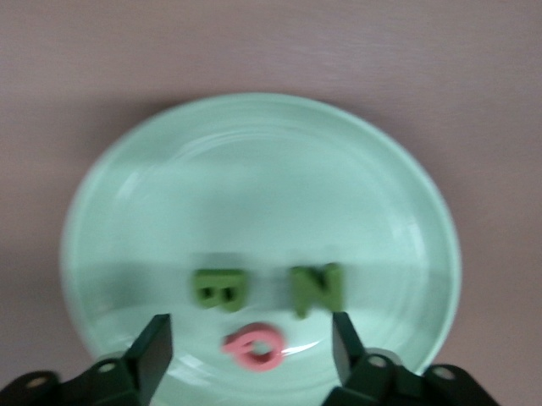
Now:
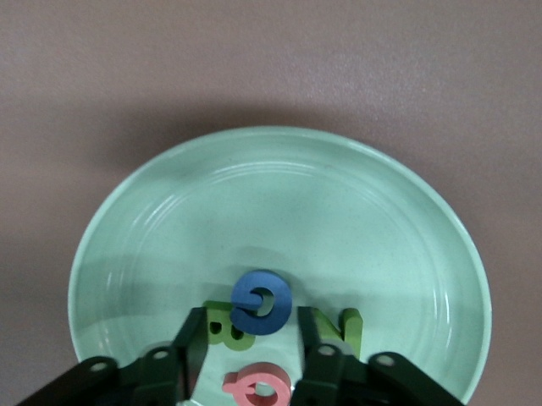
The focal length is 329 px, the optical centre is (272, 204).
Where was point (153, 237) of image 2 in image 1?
[139, 214]
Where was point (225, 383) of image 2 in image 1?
[222, 345]
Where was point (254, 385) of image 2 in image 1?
[249, 344]
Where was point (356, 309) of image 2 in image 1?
[337, 264]
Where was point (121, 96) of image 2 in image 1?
[93, 83]
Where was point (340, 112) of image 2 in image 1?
[301, 78]
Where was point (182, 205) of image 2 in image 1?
[163, 181]
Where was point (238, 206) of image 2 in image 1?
[215, 177]
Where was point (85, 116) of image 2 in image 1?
[61, 106]
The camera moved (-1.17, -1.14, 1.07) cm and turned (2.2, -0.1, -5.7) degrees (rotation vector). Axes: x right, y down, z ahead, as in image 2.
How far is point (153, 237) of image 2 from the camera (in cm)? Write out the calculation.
Same point in image 1: (139, 214)
Lens distortion: small
Corrected for the turn = (139, 214) rotated by (-2.2, 0.1, 5.7) degrees = (139, 213)
Disparity in y = 213 - 237 = -24 px
Pixels from centre = 213 - 204 = 9 px
Depth = (focal length · move down - pixels from centre · move ahead) / disparity = (329 · (-1.14) - 9 · 1.07) / (-24) = (-375.06 - 9.63) / (-24) = -384.69 / (-24) = 16.0 cm
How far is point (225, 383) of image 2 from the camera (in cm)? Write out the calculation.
Same point in image 1: (222, 345)
Lens distortion: small
Corrected for the turn = (222, 345) rotated by (-2.2, 0.1, 5.7) degrees = (207, 354)
Disparity in y = 354 - 383 = -29 px
Pixels from centre = 354 - 204 = 150 px
Depth = (focal length · move down - pixels from centre · move ahead) / disparity = (329 · (-1.14) - 150 · 1.07) / (-29) = (-375.06 - 160.5) / (-29) = -535.56 / (-29) = 18.5 cm
